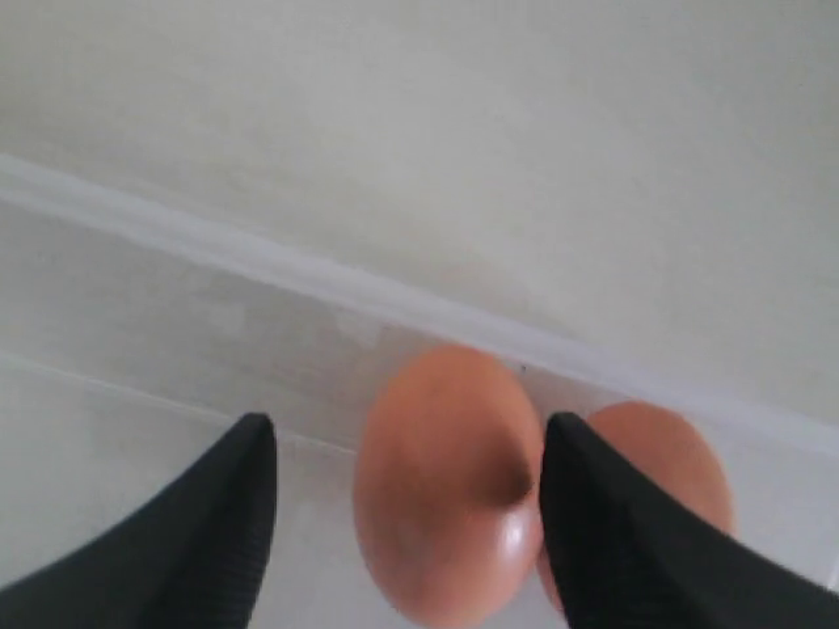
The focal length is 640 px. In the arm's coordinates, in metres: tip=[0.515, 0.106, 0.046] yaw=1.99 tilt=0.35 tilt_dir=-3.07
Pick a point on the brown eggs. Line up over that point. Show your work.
Brown eggs: pixel (439, 498)
Spot straight below the gripper: (411, 451)
Offset right in the image ≈ 0.005 m
Offset up in the image ≈ -0.008 m
Image right, in the arm's axes = (cos(yaw), sin(yaw)) = (cos(1.99), sin(1.99)) = (-0.407, 0.913)
Image up, in the arm's axes = (-sin(yaw), cos(yaw)) = (-0.913, -0.407)
Move = offset right * image right + offset up * image up = 0.005 * (-0.407, 0.913) + (-0.008) * (-0.913, -0.407) = (0.005, 0.008) m
Target = tip + move = (0.515, 0.106) + (0.005, 0.008) = (0.520, 0.114) m
Length of the move = sqrt(0.005^2 + 0.008^2) = 0.009 m
Already lined up (within 0.02 m)? 0.009 < 0.02, so yes
